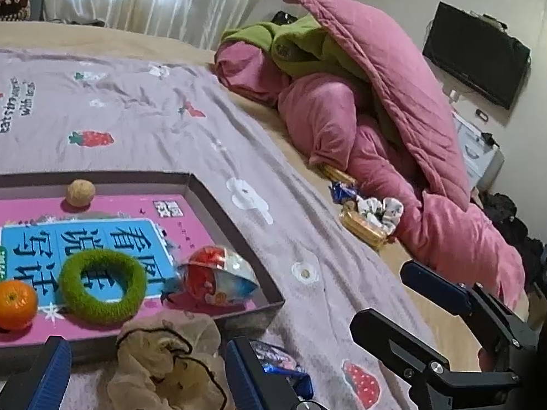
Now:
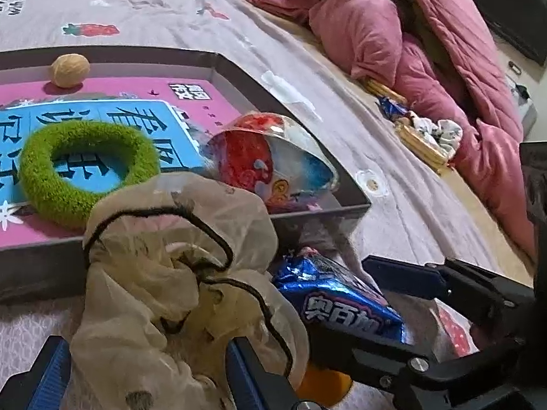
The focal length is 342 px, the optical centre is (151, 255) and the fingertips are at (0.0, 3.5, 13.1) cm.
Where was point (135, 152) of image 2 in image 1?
[132, 274]
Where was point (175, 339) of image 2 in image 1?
[159, 386]
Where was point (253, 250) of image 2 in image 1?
[205, 343]
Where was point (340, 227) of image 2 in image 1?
[262, 318]
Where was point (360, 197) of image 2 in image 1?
[278, 296]
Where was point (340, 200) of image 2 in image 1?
[267, 297]
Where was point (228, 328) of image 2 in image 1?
[192, 382]
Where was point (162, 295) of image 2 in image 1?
[155, 365]
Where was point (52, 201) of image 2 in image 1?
[86, 309]
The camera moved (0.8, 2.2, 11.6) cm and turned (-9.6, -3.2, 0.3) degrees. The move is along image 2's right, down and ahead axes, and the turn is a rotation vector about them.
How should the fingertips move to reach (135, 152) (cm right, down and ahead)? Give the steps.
Match in image 1: (132, 274)
Lens distortion: small
Without the rotation = (132, 274) rotated by (9.6, 3.2, -0.3) degrees = (151, 217)
Shift in y = 217 - 152 = 65 px
Pixels from centre = 217 - 255 = -38 px
Depth = (focal length * move down - pixels from centre * move ahead) / shift = (342 * 2.2 - (-38) * 11.6) / 65 = (752.4 - (-440.8)) / 65 = 1193.2 / 65 = 18.4 cm
Right of the camera ≈ -0.9 cm
Down from the camera ≈ -5.7 cm
From the fingertips = (right, down, depth) - fingertips = (-0.9, -5.7, 18.4) - (0.0, 3.5, 13.1) = (-0.9, -9.2, 5.3) cm
Would the fingertips close on that exact spot? no
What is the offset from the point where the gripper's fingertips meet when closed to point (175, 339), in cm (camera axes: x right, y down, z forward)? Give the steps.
Match in image 1: (159, 386)
Lens distortion: too large to triangulate
Depth by eye ≈ 11.4 cm
Right of the camera = (x - centre x) * depth / focal length = (175 - 151) * 11.4 / 342 = 0.8 cm
Down from the camera = (y - centre y) * depth / focal length = (339 - 255) * 11.4 / 342 = 2.8 cm
From the fingertips = (right, down, depth) - fingertips = (0.8, 2.8, 11.4) - (0.0, 3.5, 13.1) = (0.8, -0.7, -1.7) cm
Would the fingertips close on that exact spot? maybe
